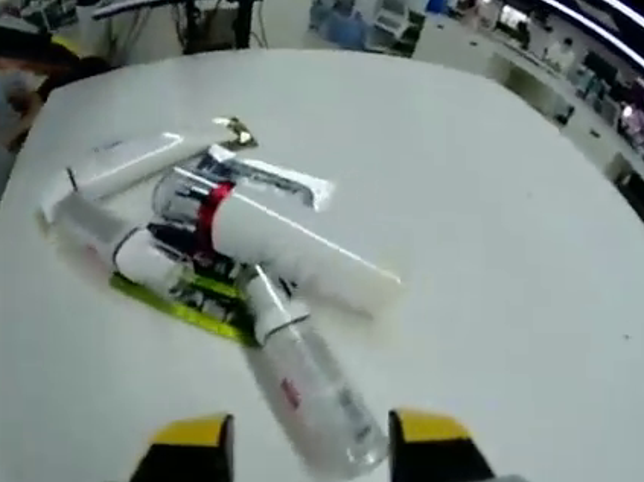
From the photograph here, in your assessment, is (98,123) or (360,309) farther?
(98,123)

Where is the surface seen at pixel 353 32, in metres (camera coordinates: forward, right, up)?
(2.865, 0.351, 2.232)

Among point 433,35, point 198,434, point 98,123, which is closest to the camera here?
point 198,434

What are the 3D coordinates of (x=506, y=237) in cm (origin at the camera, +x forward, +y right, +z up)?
(28.8, 18.8, 0.7)

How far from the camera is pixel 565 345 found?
0.214m

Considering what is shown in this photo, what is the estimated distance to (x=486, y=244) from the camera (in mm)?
274

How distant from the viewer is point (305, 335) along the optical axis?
0.154 m

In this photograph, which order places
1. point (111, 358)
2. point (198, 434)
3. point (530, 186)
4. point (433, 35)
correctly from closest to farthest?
1. point (198, 434)
2. point (111, 358)
3. point (530, 186)
4. point (433, 35)

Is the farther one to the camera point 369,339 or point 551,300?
point 551,300

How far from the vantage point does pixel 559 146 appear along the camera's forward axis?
0.588 metres

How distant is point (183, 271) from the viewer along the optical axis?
175 millimetres

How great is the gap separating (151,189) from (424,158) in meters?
0.284

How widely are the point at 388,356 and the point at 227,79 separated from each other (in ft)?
1.363

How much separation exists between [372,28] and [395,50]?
0.354 m

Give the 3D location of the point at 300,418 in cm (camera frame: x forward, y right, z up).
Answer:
(14.9, -1.1, -9.3)

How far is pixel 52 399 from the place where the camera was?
118 millimetres

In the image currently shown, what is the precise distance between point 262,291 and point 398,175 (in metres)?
0.201

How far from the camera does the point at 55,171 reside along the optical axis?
0.772ft

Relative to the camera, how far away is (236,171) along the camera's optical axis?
0.860 feet

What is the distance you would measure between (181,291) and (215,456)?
131 mm

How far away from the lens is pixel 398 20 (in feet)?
8.584

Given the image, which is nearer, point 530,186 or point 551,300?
point 551,300

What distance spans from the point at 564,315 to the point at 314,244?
25.3 centimetres
